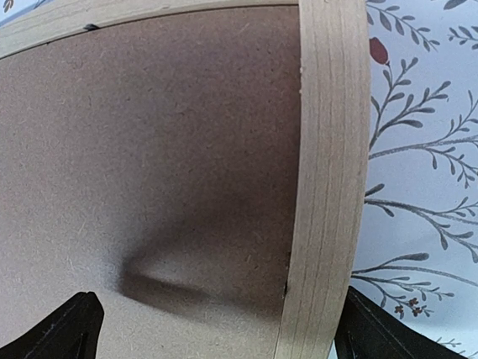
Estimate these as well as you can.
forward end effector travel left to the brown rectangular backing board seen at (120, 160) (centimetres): 3.4
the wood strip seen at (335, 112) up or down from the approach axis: up
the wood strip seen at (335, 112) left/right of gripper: right
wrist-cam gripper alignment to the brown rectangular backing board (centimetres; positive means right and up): [-3.6, 4.3]
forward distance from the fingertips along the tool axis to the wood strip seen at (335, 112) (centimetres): 1.4
